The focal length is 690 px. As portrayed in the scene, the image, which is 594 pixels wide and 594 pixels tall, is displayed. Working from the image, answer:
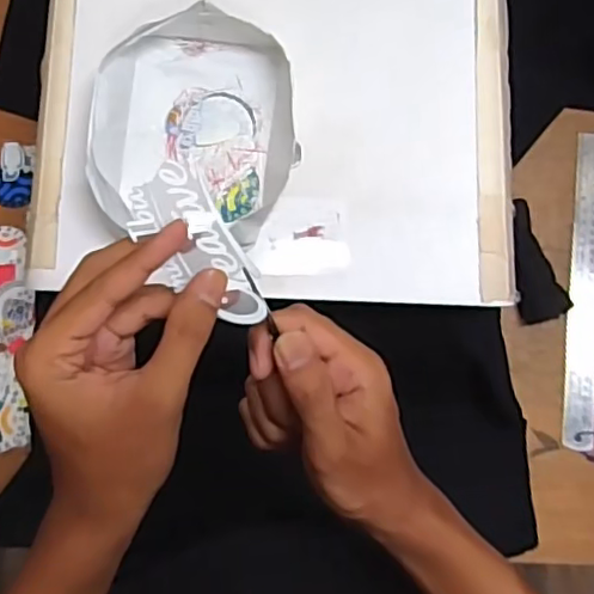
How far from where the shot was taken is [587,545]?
0.731 m

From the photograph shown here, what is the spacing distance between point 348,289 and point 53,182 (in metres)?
0.261

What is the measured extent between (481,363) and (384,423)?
1.111 feet

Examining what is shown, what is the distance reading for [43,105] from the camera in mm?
578

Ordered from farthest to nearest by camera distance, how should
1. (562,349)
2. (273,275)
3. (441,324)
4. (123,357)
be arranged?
(562,349) → (441,324) → (273,275) → (123,357)

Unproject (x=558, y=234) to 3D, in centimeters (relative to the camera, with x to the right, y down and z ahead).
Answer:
(27.4, -6.8, 75.3)

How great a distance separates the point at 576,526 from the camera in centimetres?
73.4

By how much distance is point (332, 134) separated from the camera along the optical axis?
57.8 centimetres

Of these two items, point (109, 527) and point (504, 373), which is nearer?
point (109, 527)

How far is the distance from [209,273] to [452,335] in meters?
0.394

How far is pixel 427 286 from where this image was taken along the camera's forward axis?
0.574 m

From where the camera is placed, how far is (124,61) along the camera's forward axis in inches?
21.70

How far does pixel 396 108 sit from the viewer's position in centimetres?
58.5

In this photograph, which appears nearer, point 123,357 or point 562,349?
point 123,357

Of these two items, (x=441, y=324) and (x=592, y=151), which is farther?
(x=592, y=151)

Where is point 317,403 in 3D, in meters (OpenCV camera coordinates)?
(0.009, 0.050, 0.345)

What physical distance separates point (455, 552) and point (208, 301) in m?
0.190

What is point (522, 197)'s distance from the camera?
75.2cm

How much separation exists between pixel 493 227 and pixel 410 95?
13.1 centimetres

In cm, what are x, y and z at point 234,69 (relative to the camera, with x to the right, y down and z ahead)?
(-5.2, -19.3, 56.7)

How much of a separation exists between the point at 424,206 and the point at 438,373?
0.576ft

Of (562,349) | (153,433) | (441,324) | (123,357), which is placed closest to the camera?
(153,433)

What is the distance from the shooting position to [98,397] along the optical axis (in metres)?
0.316
